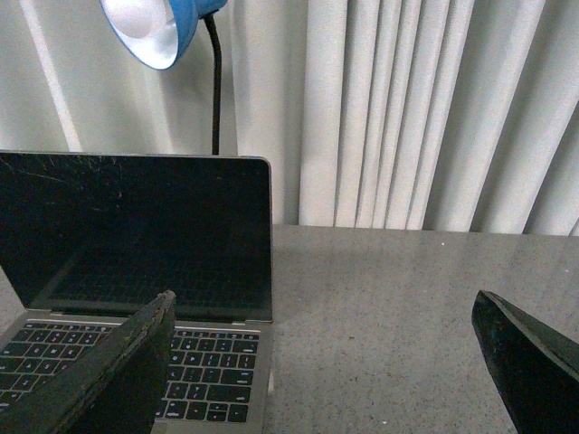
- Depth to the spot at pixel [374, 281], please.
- The depth is 506 millimetres.
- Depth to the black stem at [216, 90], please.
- The depth is 457 millimetres.
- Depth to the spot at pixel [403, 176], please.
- The depth is 570 millimetres.
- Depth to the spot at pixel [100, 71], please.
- The depth is 535 millimetres.
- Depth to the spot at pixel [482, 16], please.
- The depth is 468 millimetres.
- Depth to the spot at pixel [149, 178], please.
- The depth is 321 millimetres.
